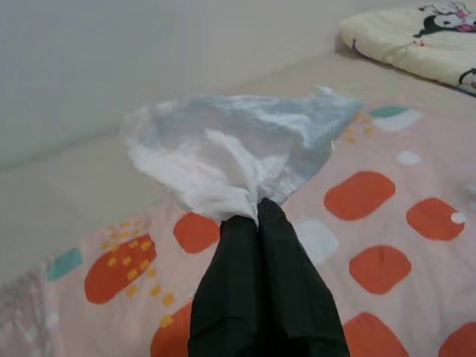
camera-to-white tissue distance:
11.2 cm.
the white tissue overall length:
6.5 cm.
